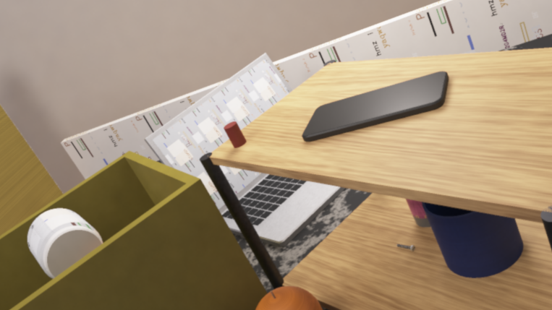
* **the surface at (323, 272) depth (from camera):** 79.5 centimetres
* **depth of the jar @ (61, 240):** 71.9 centimetres
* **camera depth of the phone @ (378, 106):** 61.7 centimetres
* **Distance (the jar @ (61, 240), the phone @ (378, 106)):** 40.6 centimetres
